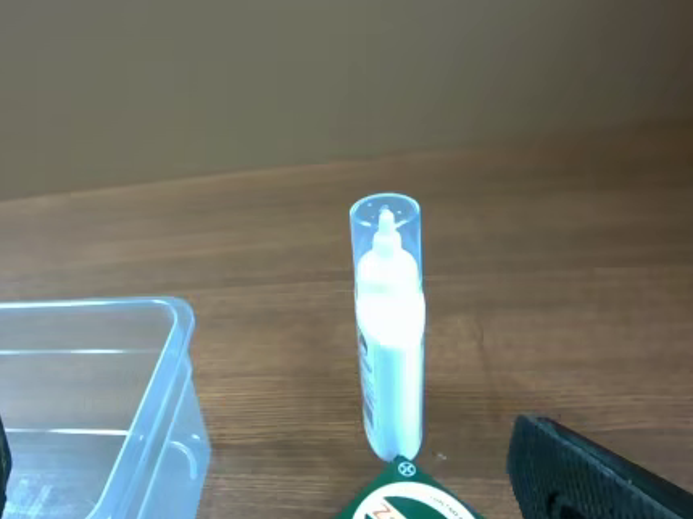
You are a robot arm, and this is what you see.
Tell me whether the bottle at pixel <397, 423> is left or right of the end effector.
right
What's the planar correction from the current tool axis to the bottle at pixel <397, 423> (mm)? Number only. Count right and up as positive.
59, -110
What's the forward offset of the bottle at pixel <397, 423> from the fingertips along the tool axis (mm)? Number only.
121
